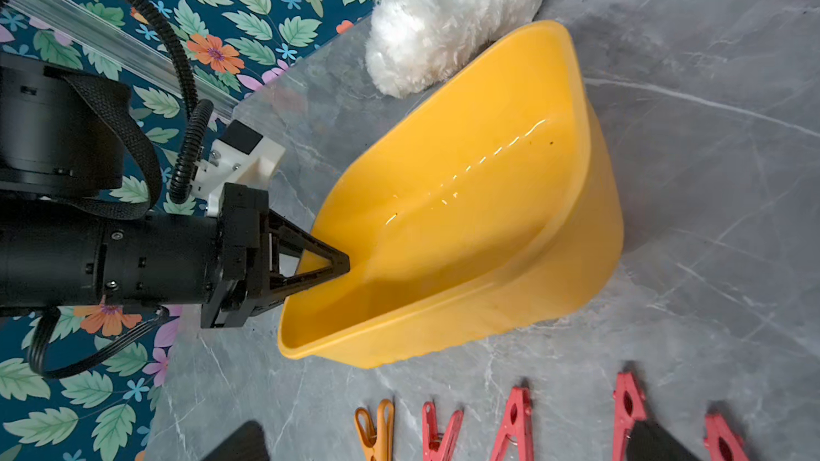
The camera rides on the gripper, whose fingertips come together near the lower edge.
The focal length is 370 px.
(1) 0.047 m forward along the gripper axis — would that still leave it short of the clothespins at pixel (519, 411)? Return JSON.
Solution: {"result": true}
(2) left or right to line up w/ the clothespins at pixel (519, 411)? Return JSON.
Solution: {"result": "right"}
